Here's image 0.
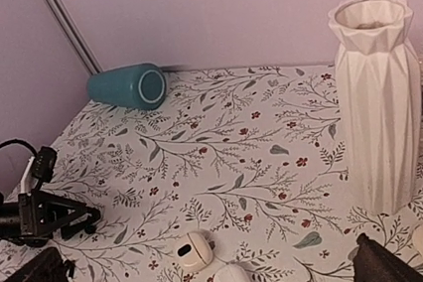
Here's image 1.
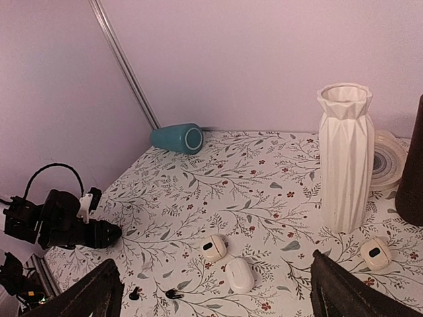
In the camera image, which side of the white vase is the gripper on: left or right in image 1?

left

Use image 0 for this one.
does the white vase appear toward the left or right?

right

